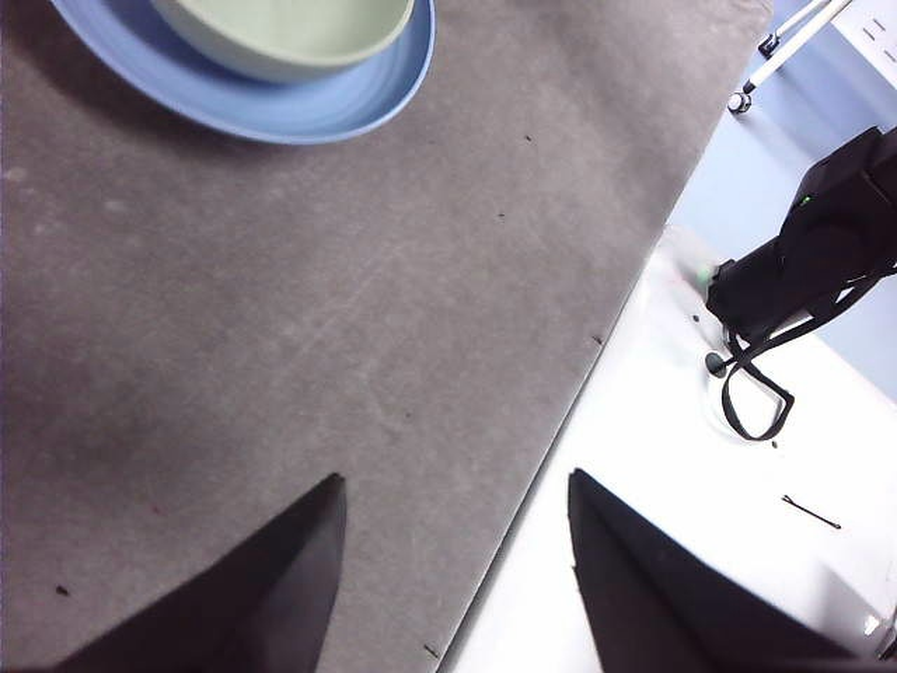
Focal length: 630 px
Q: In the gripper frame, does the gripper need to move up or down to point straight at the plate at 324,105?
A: up
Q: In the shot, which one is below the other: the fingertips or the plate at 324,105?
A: the fingertips
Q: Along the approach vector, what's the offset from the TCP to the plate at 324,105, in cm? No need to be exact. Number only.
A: 32
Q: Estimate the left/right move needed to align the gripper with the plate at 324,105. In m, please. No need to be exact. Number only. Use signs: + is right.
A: -0.08
